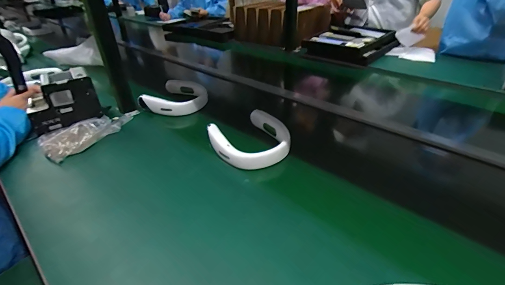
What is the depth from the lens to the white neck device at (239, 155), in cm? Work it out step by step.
Edges: (209, 139), (290, 139)
True size across the view ≈ 21.3 cm
Size in pixels = 290 - 209 = 81 px
Focal length ≈ 280 px
Distance from the camera = focal length * true size / size in pixels = 280 * 21.3 / 81 = 73.6 cm
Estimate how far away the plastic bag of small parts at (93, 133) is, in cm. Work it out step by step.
Edges: (45, 156), (137, 110)
True size across the view ≈ 28.2 cm
Size in pixels = sqrt((137 - 45)^2 + (156 - 110)^2) = 103 px
Distance from the camera = focal length * true size / size in pixels = 280 * 28.2 / 103 = 76.7 cm
